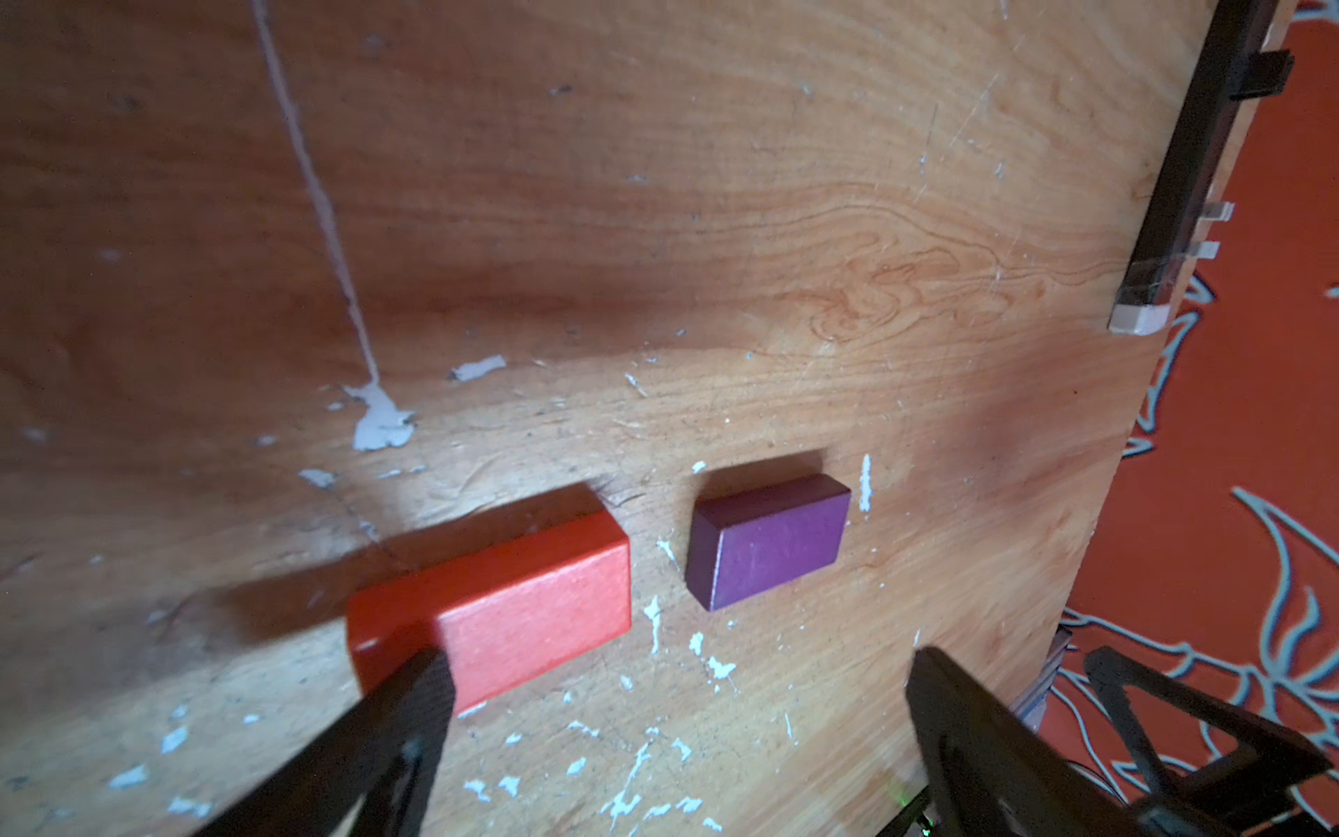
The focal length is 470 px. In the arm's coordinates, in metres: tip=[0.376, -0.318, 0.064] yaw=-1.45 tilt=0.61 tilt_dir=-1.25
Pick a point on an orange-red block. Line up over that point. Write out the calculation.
Orange-red block: pixel (506, 616)
Going straight down, the gripper lands at: (614, 590)
Gap right in the image ≈ -0.026 m
Gap up in the image ≈ 0.005 m (measured in the arm's xy plane; from this camera angle, the point appears below the landing spot)
Image right, in the arm's axes = (cos(yaw), sin(yaw)) = (cos(-1.45), sin(-1.45)) = (0.121, -0.993)
Image up, in the arm's axes = (-sin(yaw), cos(yaw)) = (0.993, 0.121)
Move = gap right * image right + gap up * image up = -0.026 * (0.121, -0.993) + 0.005 * (0.993, 0.121) = (0.002, 0.026) m
New position = tip + move = (0.376, -0.318) + (0.002, 0.026) = (0.378, -0.292) m
Length of the move = sqrt(0.002^2 + 0.026^2) = 0.026 m
Already lined up (within 0.02 m)? 0.026 >= 0.02, so no
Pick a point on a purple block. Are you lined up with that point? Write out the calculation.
Purple block: pixel (769, 543)
Going straight down, the gripper lands at: (614, 590)
Gap right in the image ≈ 0.054 m
Gap up in the image ≈ -0.010 m (measured in the arm's xy plane; from this camera angle, the point appears above the landing spot)
Image right, in the arm's axes = (cos(yaw), sin(yaw)) = (cos(-1.45), sin(-1.45)) = (0.121, -0.993)
Image up, in the arm's axes = (-sin(yaw), cos(yaw)) = (0.993, 0.121)
Move = gap right * image right + gap up * image up = 0.054 * (0.121, -0.993) + (-0.010) * (0.993, 0.121) = (-0.003, -0.055) m
New position = tip + move = (0.376, -0.318) + (-0.003, -0.055) = (0.373, -0.373) m
Length of the move = sqrt((-0.003)^2 + (-0.055)^2) = 0.055 m
Lined up (within 0.02 m)? 0.055 >= 0.02, so no
